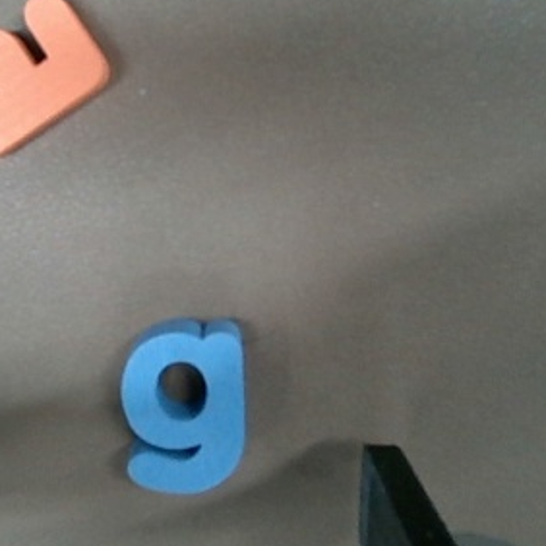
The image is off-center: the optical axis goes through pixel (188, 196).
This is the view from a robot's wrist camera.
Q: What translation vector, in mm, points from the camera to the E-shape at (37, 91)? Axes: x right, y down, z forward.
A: (-28, -19, 140)
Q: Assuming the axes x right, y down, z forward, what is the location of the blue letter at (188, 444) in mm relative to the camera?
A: (0, 49, 146)
